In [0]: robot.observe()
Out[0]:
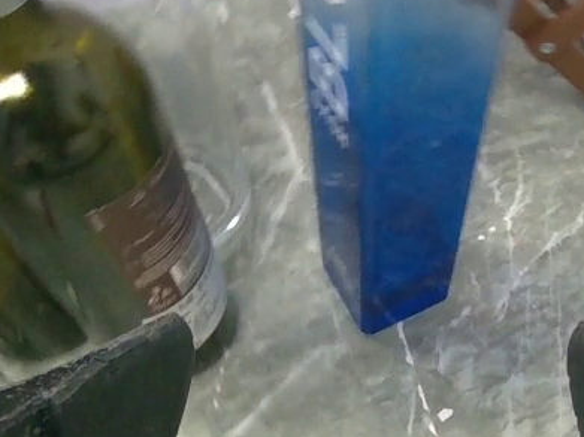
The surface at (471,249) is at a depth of 40.1 centimeters.
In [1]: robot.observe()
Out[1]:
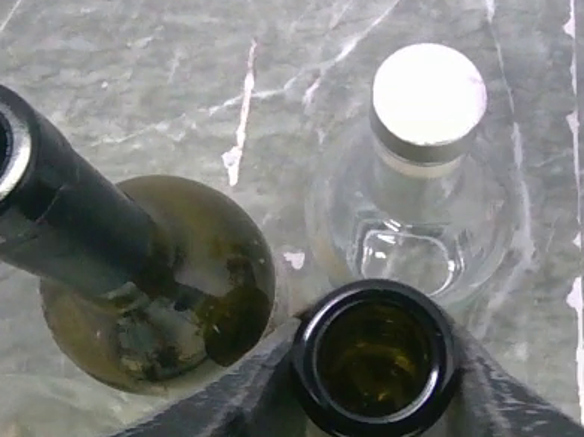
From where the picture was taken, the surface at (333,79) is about 44.8 centimeters away.
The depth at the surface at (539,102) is 42.3 centimeters.
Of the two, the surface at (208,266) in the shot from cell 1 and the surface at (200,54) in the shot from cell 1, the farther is the surface at (200,54) in the shot from cell 1.
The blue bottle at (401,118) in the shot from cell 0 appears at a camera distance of 24.4 centimeters.
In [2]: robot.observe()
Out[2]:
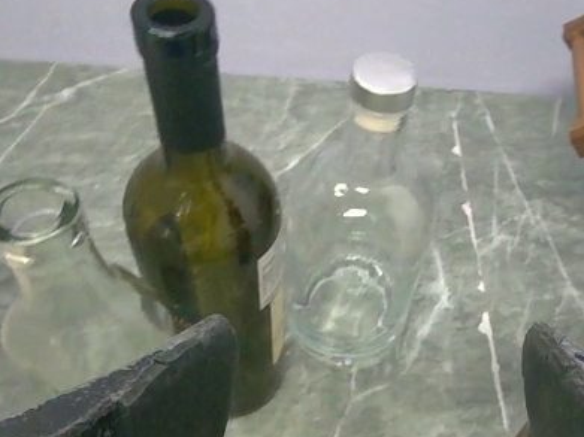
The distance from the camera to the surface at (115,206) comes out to 56.4 centimeters.
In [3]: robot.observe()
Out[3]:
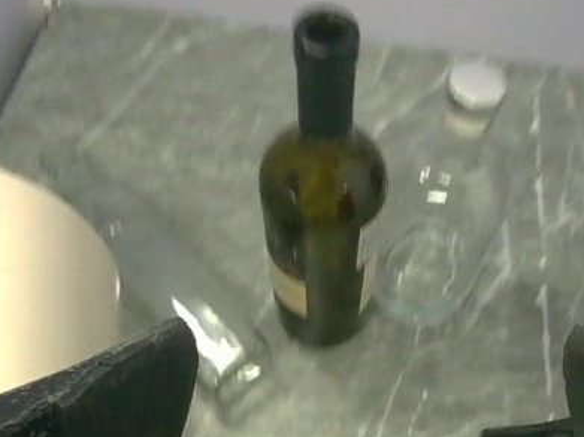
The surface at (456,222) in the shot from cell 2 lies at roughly 55.7 centimeters from the camera.
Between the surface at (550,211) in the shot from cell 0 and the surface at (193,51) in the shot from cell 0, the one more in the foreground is the surface at (550,211) in the shot from cell 0.
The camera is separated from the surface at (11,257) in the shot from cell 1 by 14.0 centimeters.
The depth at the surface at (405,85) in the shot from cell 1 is 18.1 centimeters.
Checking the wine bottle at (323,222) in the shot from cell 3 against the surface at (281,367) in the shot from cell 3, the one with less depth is the wine bottle at (323,222) in the shot from cell 3.
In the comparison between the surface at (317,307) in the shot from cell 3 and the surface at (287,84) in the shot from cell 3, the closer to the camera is the surface at (317,307) in the shot from cell 3.
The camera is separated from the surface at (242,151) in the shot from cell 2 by 32.0 centimeters.
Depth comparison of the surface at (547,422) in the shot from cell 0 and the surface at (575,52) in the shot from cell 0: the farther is the surface at (575,52) in the shot from cell 0.
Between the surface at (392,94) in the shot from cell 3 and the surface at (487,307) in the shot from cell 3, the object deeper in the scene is the surface at (392,94) in the shot from cell 3.
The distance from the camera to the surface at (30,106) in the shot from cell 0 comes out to 21.6 centimeters.
